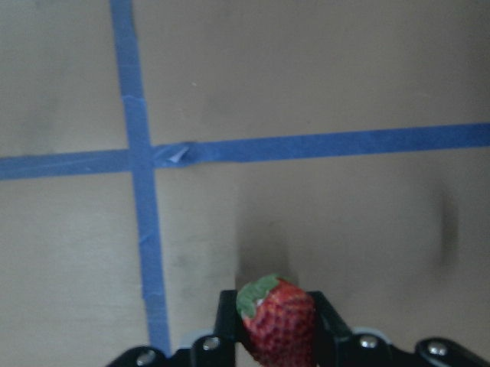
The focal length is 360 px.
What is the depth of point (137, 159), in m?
0.156
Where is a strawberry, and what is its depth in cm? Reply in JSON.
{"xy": [276, 310], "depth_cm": 12.5}
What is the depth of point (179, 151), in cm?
15.5
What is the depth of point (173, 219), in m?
0.158
